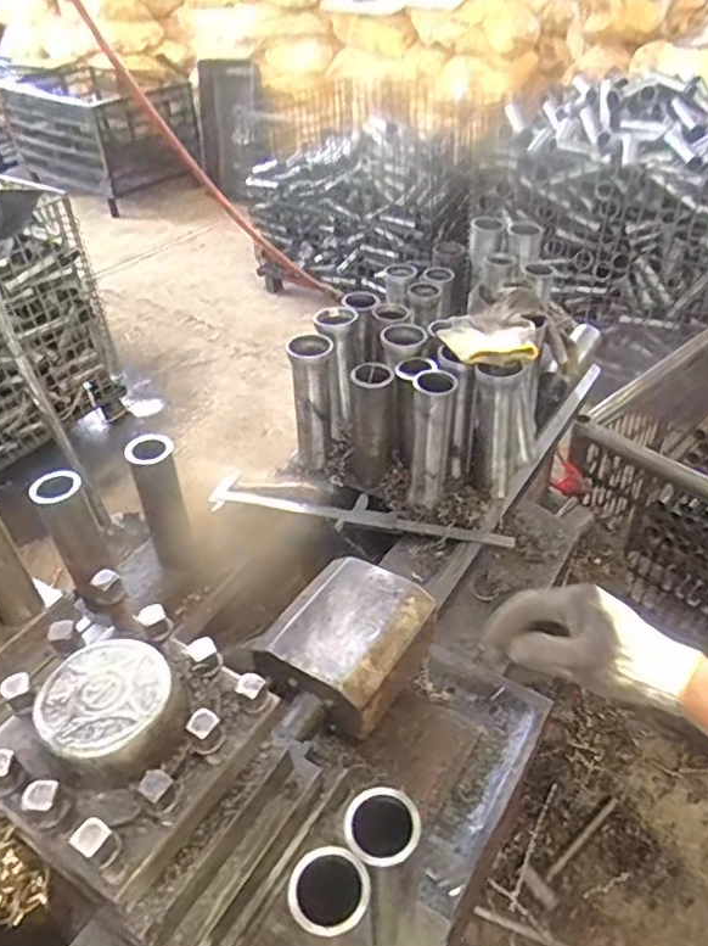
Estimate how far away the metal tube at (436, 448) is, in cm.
86.8
